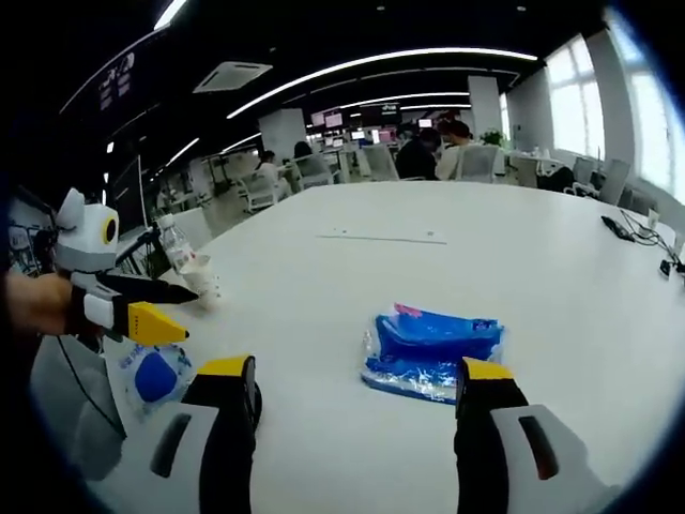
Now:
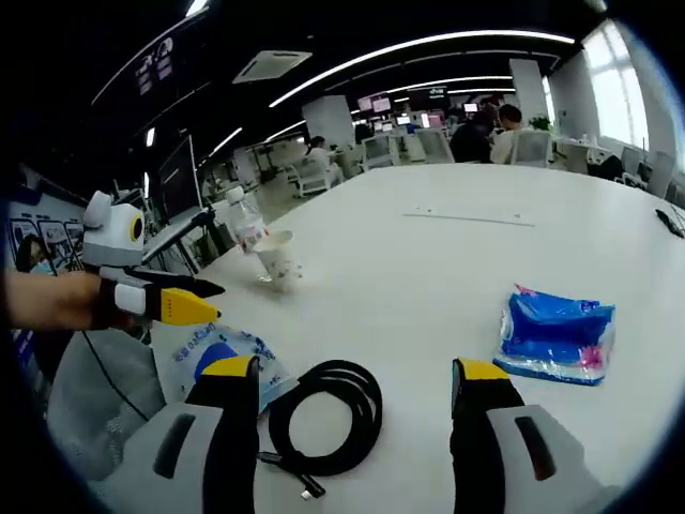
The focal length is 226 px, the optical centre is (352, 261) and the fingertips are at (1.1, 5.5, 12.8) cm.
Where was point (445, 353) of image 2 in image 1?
[326, 369]
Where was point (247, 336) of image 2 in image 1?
[174, 347]
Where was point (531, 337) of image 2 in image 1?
[402, 356]
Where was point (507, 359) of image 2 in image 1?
[374, 376]
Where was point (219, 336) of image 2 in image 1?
[154, 347]
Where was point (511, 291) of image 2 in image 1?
[382, 312]
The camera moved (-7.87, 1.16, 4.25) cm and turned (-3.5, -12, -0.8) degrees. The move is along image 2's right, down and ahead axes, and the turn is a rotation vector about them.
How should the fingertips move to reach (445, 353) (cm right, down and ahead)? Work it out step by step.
Match in image 1: (326, 369)
Lens distortion: too large to triangulate
Depth ≈ 19.2 cm
Right of the camera ≈ 9.0 cm
Down from the camera ≈ 9.0 cm
Offset = (right, down, depth) - fingertips = (9.0, 9.0, 19.2) - (1.1, 5.5, 12.8) = (7.9, 3.5, 6.4) cm
If I closed now, would that point be between the fingertips? no
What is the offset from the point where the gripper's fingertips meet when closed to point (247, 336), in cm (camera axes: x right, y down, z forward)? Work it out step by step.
Match in image 1: (174, 347)
Lens distortion: too large to triangulate
Depth ≈ 26.8 cm
Right of the camera ≈ -14.0 cm
Down from the camera ≈ 10.1 cm
Offset = (right, down, depth) - fingertips = (-14.0, 10.1, 26.8) - (1.1, 5.5, 12.8) = (-15.1, 4.6, 14.0) cm
If I closed now, would that point be between the fingertips? no
